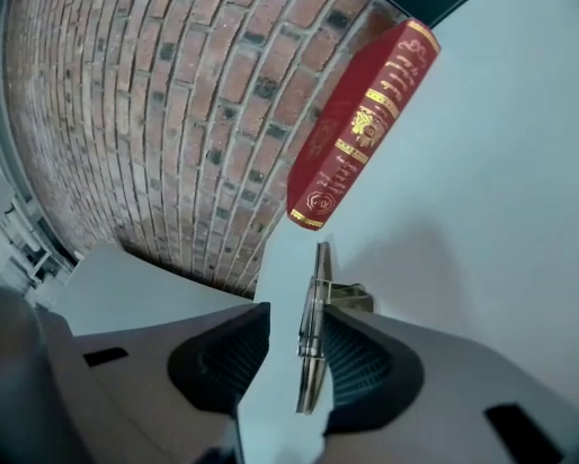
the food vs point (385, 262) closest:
Not found
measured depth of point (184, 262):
0.743 m
